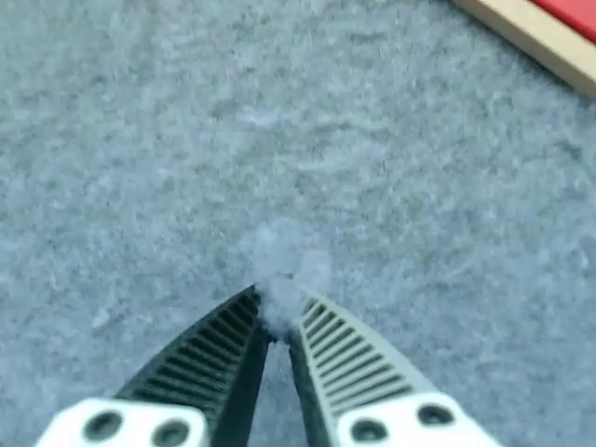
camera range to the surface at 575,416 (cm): 12.2
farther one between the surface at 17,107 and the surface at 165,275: surface at 17,107
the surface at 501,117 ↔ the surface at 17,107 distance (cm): 19.1
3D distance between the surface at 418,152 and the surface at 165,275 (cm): 10.0
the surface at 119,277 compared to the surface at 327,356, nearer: surface at 327,356
